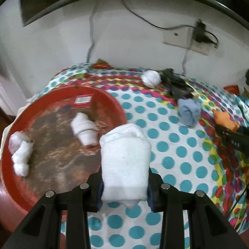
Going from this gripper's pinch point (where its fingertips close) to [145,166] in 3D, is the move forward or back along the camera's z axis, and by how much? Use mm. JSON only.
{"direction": "back", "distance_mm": 40}

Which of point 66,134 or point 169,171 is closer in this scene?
point 169,171

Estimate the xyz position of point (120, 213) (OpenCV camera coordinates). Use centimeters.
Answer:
(-0.6, 13.4, 14.0)

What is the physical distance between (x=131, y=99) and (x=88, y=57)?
292 mm

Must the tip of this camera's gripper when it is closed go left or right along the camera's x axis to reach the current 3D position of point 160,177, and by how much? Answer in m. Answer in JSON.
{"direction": "right", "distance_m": 0.029}

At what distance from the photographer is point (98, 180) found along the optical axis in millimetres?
78

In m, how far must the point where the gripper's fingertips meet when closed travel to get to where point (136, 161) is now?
0.045

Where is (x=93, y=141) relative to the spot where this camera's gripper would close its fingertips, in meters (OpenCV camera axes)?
(-0.053, -0.015, 0.066)

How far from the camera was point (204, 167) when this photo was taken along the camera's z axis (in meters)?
0.175

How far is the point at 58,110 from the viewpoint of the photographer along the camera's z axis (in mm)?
286

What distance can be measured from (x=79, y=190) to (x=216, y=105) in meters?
0.402

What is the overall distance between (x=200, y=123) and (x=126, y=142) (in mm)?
236

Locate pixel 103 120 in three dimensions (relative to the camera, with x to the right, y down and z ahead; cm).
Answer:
(-4.6, -0.9, 25.4)

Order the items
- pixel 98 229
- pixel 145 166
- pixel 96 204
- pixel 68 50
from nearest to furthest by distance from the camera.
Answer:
pixel 96 204 → pixel 145 166 → pixel 98 229 → pixel 68 50

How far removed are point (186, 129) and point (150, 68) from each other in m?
0.285

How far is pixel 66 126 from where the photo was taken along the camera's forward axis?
0.250 m

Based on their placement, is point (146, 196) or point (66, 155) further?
point (66, 155)

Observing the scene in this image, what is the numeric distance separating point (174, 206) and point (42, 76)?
76.3 centimetres

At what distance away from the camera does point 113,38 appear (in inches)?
13.22

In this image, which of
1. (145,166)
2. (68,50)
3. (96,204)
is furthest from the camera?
(68,50)

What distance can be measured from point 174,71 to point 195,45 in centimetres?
14.0

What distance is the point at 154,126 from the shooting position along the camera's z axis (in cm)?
24.2

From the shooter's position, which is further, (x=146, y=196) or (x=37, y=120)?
(x=37, y=120)

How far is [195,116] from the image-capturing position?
208 millimetres

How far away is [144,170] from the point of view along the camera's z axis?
0.278ft

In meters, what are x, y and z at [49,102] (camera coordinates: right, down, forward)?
(-0.223, -0.069, 0.297)

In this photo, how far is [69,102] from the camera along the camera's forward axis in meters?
0.302
